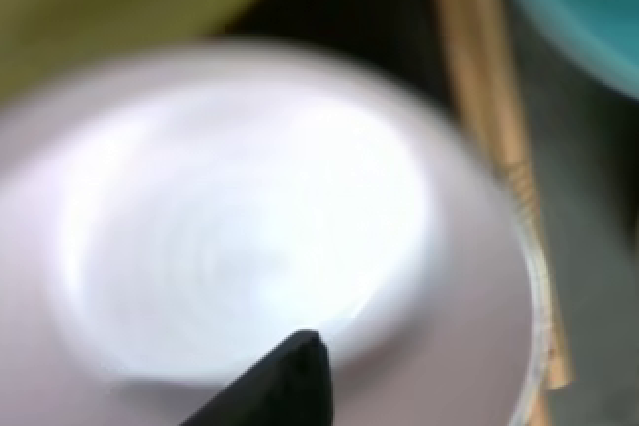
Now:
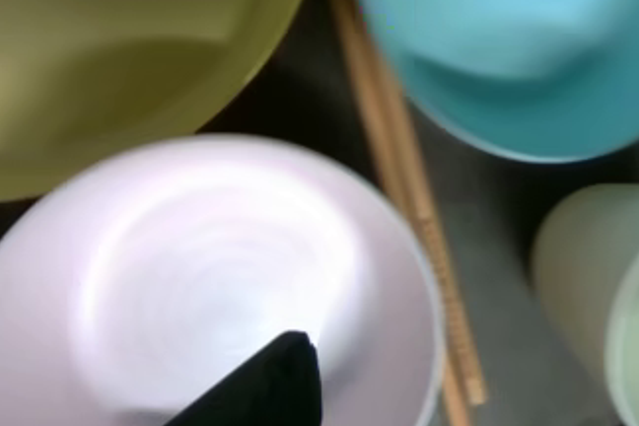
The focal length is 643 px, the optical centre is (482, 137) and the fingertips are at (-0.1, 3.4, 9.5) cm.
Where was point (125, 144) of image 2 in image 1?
[110, 51]
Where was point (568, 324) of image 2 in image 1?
out of view
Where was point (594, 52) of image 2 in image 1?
out of view
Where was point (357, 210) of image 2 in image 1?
[428, 154]
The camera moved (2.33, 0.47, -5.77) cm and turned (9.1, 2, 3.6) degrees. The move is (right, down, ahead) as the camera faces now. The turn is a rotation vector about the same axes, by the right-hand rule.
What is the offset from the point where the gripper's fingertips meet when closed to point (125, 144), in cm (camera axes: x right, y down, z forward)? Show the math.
Same point in image 1: (110, 51)
Lens distortion: small
With the camera's turn undone = (110, 51) rotated by (-9.1, -2, -3.6) degrees = (80, 177)
Disparity in x = 80 - 125 = -45 px
Pixels from centre = 80 - 482 = -402 px
Depth = (focal length * move right - pixels from centre * move ahead) / disparity = (643 * 2.33 - (-402) * (-5.77)) / (-45) = (1498.19 - 2319.54) / (-45) = -821.35 / (-45) = 18.3 cm
Right of the camera = (x - centre x) * depth / focal length = (125 - 482) * 18.3 / 643 = -10.2 cm
Down from the camera = (y - centre y) * depth / focal length = (144 - 137) * 18.3 / 643 = 0.2 cm
From the fingertips = (right, down, depth) - fingertips = (-10.2, 0.2, 18.3) - (-0.1, 3.4, 9.5) = (-10.1, -3.2, 8.8) cm
Between the fingers? no
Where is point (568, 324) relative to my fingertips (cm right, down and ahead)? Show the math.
Same point in image 1: out of view, so can't triangulate
Depth by eye ~ 19.9 cm
Right of the camera = (x - centre x) * depth / focal length = (568 - 482) * 19.9 / 643 = 2.7 cm
Down from the camera = (y - centre y) * depth / focal length = (324 - 137) * 19.9 / 643 = 5.8 cm
From the fingertips = (right, down, depth) - fingertips = (2.7, 5.8, 19.9) - (-0.1, 3.4, 9.5) = (2.8, 2.4, 10.4) cm
Between the fingers? no
